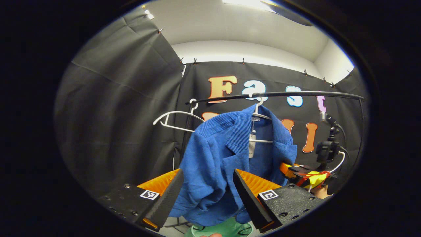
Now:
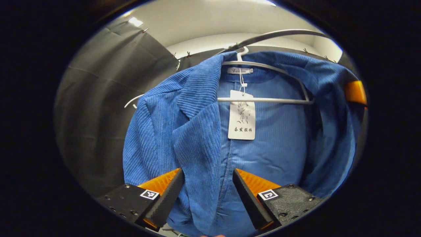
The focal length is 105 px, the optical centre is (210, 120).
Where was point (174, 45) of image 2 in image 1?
[179, 45]
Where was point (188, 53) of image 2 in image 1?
[195, 60]
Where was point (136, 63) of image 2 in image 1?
[148, 67]
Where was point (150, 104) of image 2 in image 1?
[210, 143]
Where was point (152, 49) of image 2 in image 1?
[164, 53]
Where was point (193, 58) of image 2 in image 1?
[199, 66]
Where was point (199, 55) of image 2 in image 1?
[205, 64]
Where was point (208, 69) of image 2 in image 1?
[246, 127]
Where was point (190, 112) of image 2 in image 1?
[236, 150]
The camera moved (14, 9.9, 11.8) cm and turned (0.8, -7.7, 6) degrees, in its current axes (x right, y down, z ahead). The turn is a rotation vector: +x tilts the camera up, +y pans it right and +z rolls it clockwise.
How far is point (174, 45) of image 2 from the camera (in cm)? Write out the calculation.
Match in image 1: (179, 45)
Lens distortion: too large to triangulate
Depth by eye ≈ 197.4 cm
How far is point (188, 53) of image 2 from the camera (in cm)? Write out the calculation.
Match in image 1: (195, 60)
Lens distortion: too large to triangulate
Depth by eye ≈ 101.3 cm
